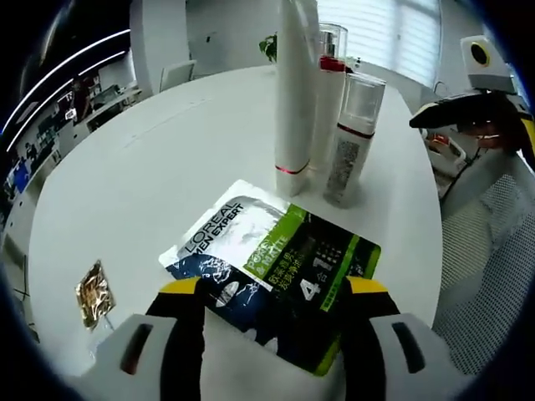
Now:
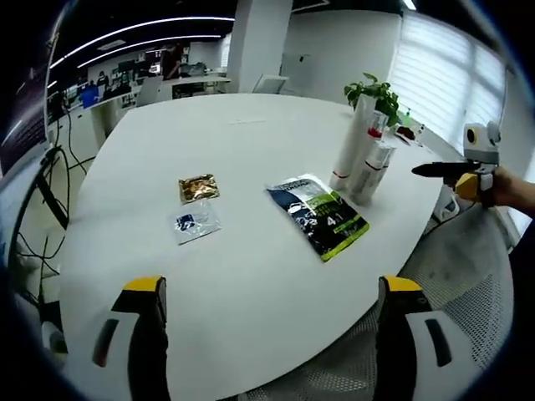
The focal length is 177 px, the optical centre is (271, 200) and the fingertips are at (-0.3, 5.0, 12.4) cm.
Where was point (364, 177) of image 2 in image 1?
[344, 157]
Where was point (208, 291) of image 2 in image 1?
out of view
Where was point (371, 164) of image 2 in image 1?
[353, 128]
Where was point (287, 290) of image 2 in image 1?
out of view
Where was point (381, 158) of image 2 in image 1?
[370, 109]
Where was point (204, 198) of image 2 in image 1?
[103, 313]
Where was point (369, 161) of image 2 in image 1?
[344, 122]
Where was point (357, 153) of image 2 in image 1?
[311, 111]
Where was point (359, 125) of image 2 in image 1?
[302, 53]
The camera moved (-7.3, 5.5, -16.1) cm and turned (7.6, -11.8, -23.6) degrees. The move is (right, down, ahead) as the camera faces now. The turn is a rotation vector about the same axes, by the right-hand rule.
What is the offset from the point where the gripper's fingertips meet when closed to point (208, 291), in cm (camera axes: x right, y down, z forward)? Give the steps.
Same point in image 1: out of view, so can't triangulate
Depth ≈ 16.3 cm
Right of the camera ≈ -6.8 cm
Down from the camera ≈ 9.9 cm
Offset = (right, down, depth) - fingertips = (-6.8, 9.9, 16.3) - (-0.3, 5.0, 12.4) = (-6.5, 4.9, 3.9) cm
Would closing now pinch that exact spot? no
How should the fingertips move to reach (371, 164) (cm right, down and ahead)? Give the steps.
Same point in image 1: (353, 128)
Lens distortion: too large to triangulate
Depth ≈ 25.6 cm
Right of the camera ≈ 16.6 cm
Down from the camera ≈ -5.8 cm
Offset = (right, down, depth) - fingertips = (16.6, -5.8, 25.6) - (-0.3, 5.0, 12.4) = (16.9, -10.8, 13.2) cm
Would closing now pinch that exact spot? no
